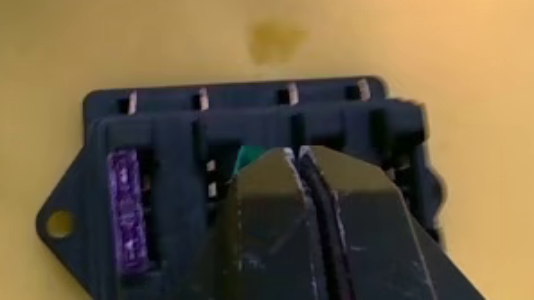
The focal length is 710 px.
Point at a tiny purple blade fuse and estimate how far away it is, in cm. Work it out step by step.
Position in the image: (126, 211)
Edge pixels: (122, 149), (134, 273)
Apparent size = √((134 - 122)² + (273 - 149)²) = 125 px
Actual size ≈ 2.2 cm
Distance from the camera = focal length · actual size / apparent size = 710 · 2.2 / 125 = 12.5 cm
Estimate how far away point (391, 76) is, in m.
0.163
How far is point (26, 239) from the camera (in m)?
0.139
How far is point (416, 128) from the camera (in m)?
0.133
